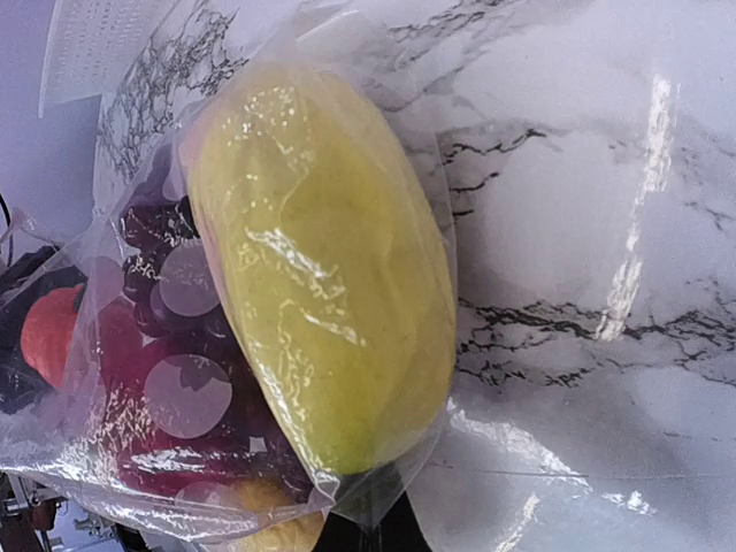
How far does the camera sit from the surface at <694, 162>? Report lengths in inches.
about 2.6 in
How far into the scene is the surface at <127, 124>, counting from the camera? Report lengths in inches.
about 14.8 in
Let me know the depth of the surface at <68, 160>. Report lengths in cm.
about 56.4 cm
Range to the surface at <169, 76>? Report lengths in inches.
about 10.8 in
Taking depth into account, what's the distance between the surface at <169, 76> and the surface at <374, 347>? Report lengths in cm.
about 31.0 cm
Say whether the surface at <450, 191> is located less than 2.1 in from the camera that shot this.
no
